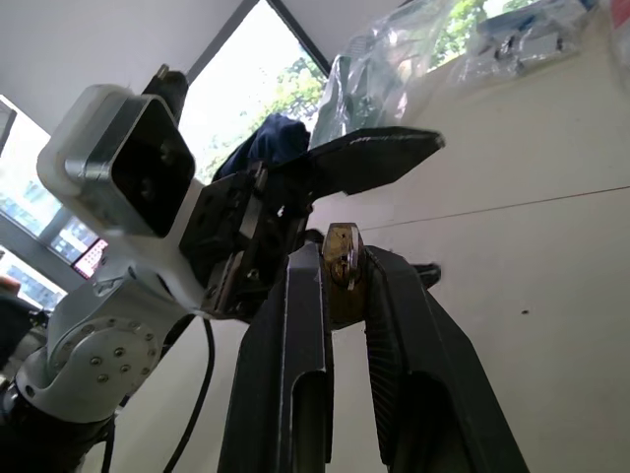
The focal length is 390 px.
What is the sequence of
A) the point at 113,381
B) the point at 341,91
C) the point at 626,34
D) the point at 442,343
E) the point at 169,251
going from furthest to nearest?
1. the point at 341,91
2. the point at 626,34
3. the point at 113,381
4. the point at 169,251
5. the point at 442,343

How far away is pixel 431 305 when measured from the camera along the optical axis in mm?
72

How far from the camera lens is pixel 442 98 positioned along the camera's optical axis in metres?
0.46

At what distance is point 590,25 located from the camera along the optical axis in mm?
346

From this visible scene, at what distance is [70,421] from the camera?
19.8 centimetres

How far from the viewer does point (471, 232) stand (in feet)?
0.93

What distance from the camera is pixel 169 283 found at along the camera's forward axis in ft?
0.52

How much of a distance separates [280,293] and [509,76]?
428mm

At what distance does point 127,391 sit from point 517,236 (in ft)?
0.82

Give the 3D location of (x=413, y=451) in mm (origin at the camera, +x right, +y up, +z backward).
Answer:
(18, -36, -64)

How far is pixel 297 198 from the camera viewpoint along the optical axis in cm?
17.0

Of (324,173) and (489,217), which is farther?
(489,217)

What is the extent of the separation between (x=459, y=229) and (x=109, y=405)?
25.8cm

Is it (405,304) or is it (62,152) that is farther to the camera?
(62,152)

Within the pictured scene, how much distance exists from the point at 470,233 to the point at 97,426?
26.7 centimetres

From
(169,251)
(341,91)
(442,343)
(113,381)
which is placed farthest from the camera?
(341,91)

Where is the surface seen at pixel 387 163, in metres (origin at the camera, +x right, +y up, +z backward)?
(0.030, 0.028, -0.151)

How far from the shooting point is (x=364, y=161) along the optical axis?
15.3 centimetres

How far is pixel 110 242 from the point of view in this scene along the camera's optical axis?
14.0cm

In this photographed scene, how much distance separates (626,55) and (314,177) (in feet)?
0.84

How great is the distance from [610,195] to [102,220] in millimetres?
257

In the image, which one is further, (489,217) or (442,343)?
(489,217)

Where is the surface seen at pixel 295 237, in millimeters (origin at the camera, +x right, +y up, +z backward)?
(-6, -1, -173)
